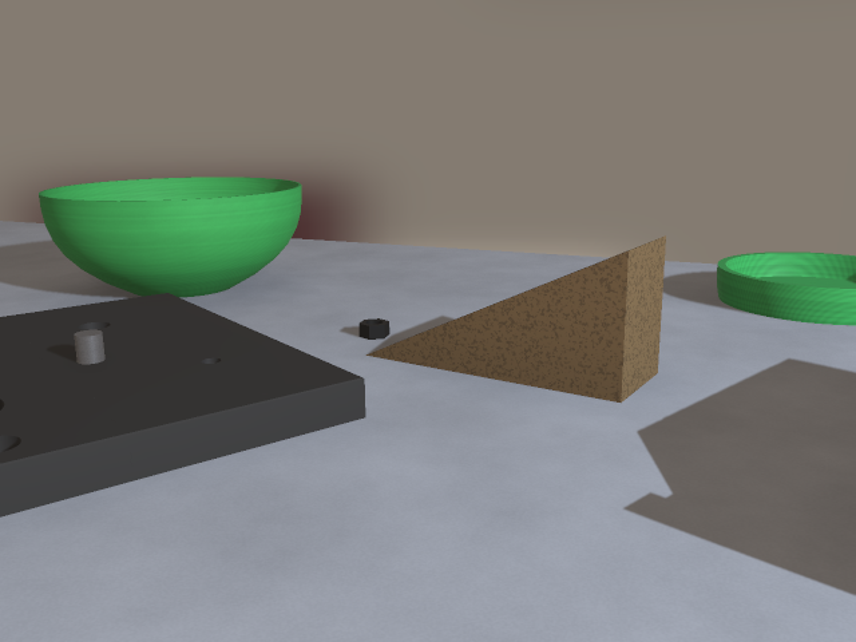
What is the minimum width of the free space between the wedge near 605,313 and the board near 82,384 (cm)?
4.3
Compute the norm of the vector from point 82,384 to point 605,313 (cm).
18.5
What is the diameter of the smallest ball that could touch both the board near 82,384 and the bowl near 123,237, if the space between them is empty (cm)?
2.3
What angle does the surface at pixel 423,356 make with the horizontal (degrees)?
90
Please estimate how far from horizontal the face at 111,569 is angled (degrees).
0
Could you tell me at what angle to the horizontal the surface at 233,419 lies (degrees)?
90
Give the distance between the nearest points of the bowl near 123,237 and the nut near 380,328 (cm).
9.7
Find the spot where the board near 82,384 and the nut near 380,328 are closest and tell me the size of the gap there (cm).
5.7
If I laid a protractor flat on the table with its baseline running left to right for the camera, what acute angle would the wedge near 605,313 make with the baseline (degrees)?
33
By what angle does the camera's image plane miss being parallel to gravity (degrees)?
14
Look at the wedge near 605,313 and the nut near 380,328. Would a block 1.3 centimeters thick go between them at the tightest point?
no
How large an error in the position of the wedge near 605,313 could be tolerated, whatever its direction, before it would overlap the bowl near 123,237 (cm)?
11.9
